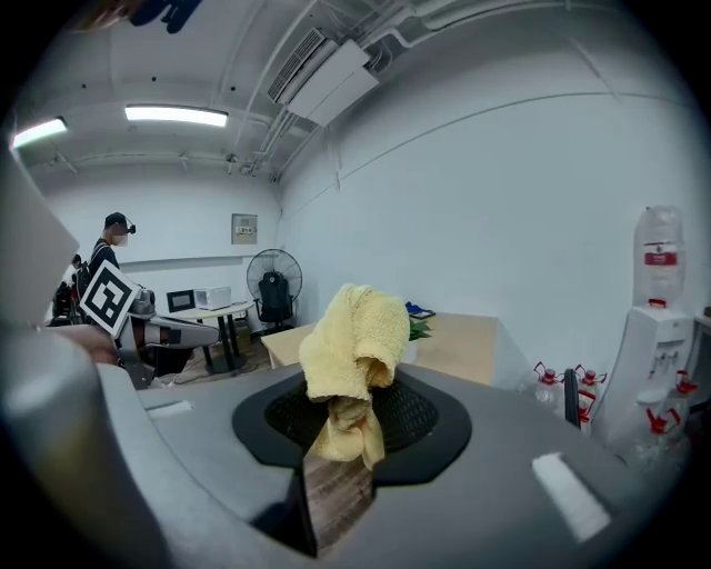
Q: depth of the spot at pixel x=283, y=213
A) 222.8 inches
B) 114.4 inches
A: B) 114.4 inches
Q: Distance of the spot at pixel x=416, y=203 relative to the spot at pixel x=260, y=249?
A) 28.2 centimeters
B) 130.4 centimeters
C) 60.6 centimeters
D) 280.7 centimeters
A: D) 280.7 centimeters
